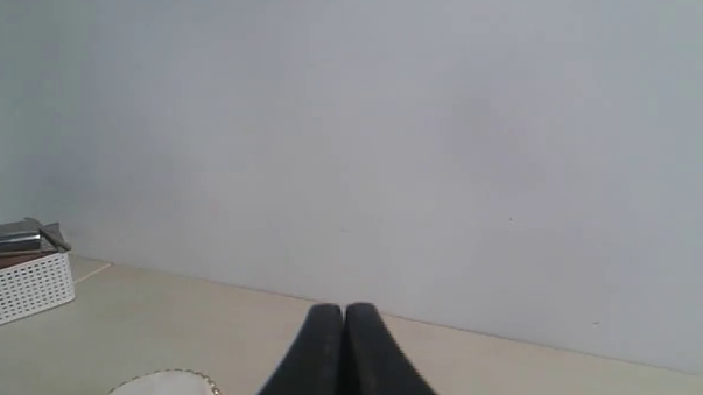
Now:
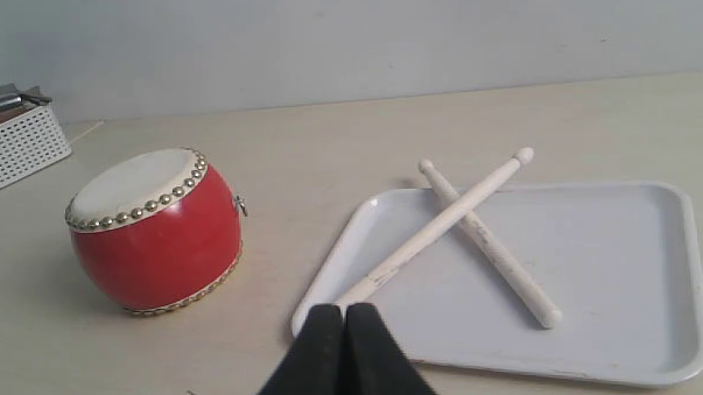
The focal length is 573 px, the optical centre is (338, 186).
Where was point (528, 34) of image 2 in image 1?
[528, 299]
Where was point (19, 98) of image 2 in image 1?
[38, 235]
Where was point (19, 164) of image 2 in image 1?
[21, 305]
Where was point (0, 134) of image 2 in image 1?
[12, 274]
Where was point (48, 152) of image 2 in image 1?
[53, 295]
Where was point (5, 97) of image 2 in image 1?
[25, 233]
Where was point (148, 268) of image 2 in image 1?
out of view
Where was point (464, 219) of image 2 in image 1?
out of view
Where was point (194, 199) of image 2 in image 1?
out of view
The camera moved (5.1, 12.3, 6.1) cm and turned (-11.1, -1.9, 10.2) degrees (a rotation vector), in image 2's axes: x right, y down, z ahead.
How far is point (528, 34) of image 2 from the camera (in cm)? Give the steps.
Match in image 1: (528, 299)
Lens distortion: small
With the camera's turn undone = (528, 299) rotated by (11.1, 1.9, -10.2) degrees = (554, 151)
Disparity in y = 151 − 34 = 117 px
Pixels from centre = 151 − 186 = -35 px
Depth = (focal length × move down − pixels from centre × move ahead) ÷ disparity = (573 × 12.3 − (-35) × 6.1) ÷ 117 = (7047.9 − (-213.5)) ÷ 117 = 7261.4 ÷ 117 = 62.1 cm
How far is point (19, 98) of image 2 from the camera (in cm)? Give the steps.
Match in image 1: (38, 235)
Lens distortion: small
With the camera's turn undone = (38, 235) rotated by (11.1, 1.9, -10.2) degrees = (67, 174)
Disparity in y = 174 − 98 = 76 px
Pixels from centre = 174 − 186 = -12 px
Depth = (focal length × move down − pixels from centre × move ahead) ÷ disparity = (573 × 12.3 − (-12) × 6.1) ÷ 76 = (7047.9 − (-73.2)) ÷ 76 = 7121.1 ÷ 76 = 93.7 cm
